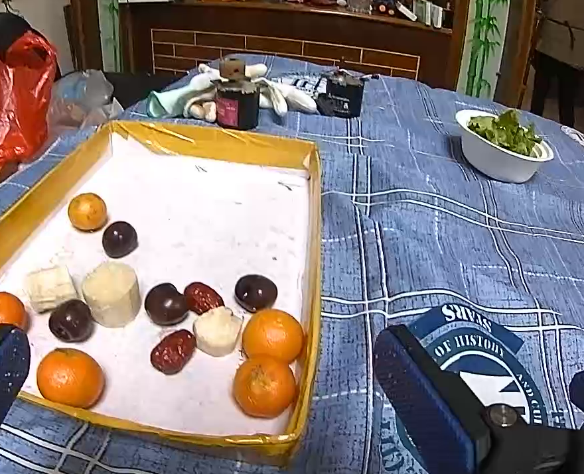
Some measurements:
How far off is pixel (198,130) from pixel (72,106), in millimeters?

My estimate is 792 mm.

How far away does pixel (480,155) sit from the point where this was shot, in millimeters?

It's roughly 484 mm from the lens.

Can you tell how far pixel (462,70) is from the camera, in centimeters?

The camera is 134.0 cm from pixel (462,70).

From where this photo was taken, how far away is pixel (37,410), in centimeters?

The depth is 18.0 cm.

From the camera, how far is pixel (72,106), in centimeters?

Pixel (72,106) sits about 97.2 cm away.

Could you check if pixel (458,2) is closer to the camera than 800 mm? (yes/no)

No.

